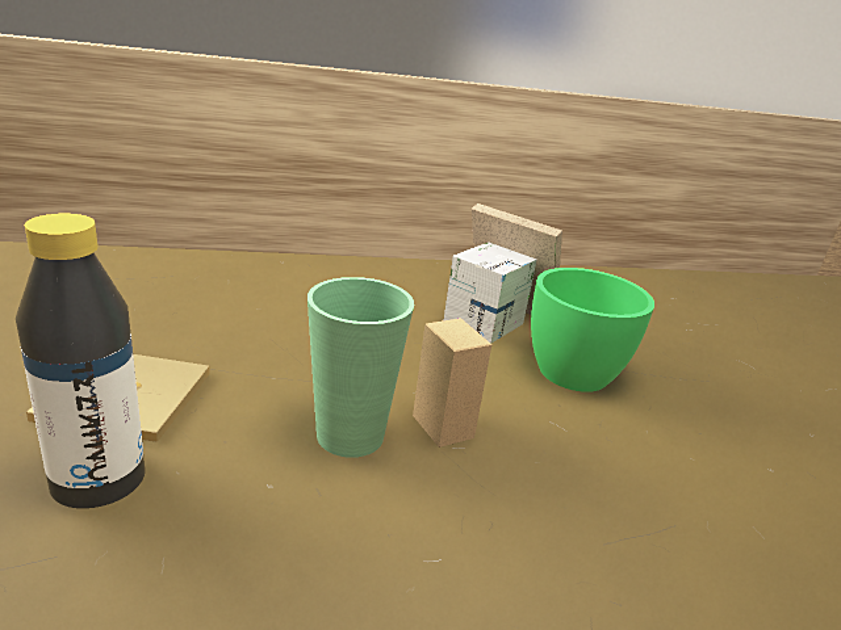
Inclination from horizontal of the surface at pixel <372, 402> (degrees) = 84
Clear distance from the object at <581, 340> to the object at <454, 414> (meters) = 0.09
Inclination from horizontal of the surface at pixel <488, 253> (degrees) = 0
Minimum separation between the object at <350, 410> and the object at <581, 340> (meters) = 0.14
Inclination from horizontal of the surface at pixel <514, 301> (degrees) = 90
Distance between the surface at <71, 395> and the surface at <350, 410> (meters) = 0.16
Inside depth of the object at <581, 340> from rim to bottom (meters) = 0.08
